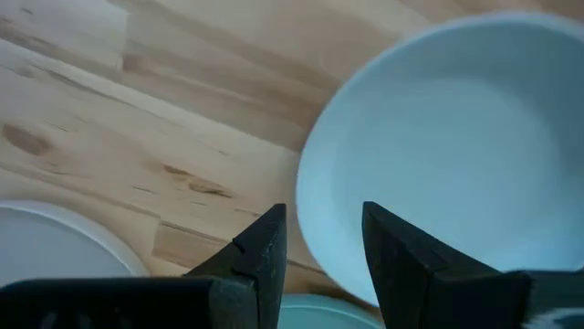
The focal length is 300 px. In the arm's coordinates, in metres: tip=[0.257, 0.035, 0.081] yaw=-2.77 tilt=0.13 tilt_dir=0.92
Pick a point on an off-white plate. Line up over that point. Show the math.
Off-white plate: pixel (447, 137)
Where the gripper would land: (330, 144)
Offset right in the picture ≈ 0.072 m
Offset up in the picture ≈ 0.001 m
Picture right, in the arm's axes = (cos(yaw), sin(yaw)) = (cos(-2.77), sin(-2.77)) = (-0.932, -0.363)
Picture up, in the arm's axes = (-sin(yaw), cos(yaw)) = (0.363, -0.932)
Move = offset right · picture right + offset up · picture up = 0.072 · (-0.932, -0.363) + 0.001 · (0.363, -0.932) = (-0.067, -0.027) m
New position = tip + move = (0.257, 0.035) + (-0.067, -0.027) = (0.190, 0.008) m
Length of the move = √((-0.067)² + (-0.027)²) = 0.072 m
Lined up already (within 0.02 m)? 0.072 ≥ 0.02, so no
